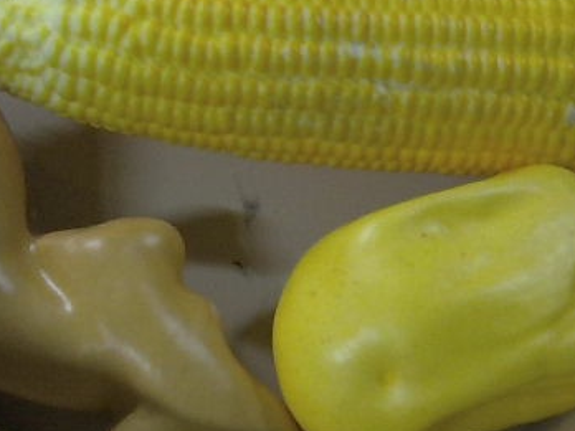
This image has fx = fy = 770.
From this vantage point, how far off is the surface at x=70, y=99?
17.4 cm.
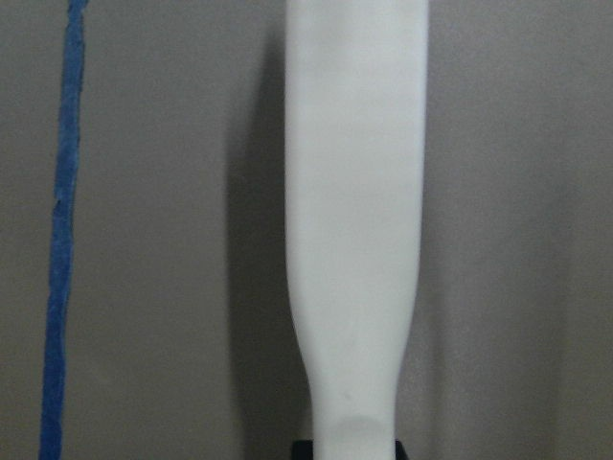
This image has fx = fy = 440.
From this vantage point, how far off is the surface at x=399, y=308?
11.1 cm.
